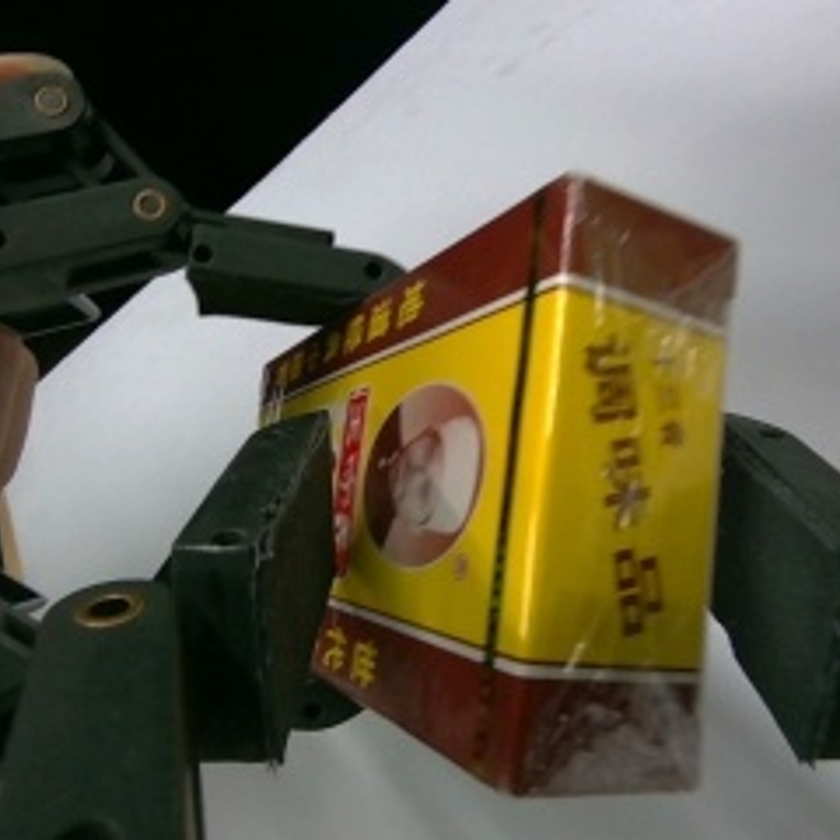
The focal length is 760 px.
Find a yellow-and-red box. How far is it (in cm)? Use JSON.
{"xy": [516, 379], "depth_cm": 7.9}
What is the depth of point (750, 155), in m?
0.240
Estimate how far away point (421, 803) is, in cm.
17.0
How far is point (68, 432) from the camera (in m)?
0.379
